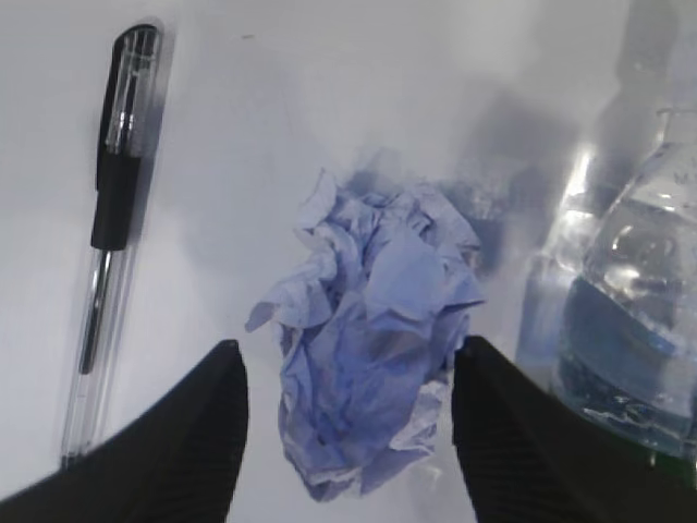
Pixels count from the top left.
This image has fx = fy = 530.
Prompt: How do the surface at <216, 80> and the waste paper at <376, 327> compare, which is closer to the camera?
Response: waste paper at <376, 327>

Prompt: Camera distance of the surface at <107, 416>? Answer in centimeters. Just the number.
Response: 18.6

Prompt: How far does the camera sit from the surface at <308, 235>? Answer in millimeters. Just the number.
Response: 158

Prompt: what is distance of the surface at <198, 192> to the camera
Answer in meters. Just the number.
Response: 0.172

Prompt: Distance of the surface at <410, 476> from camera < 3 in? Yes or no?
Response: No.

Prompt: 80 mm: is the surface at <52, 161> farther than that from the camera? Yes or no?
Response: Yes.

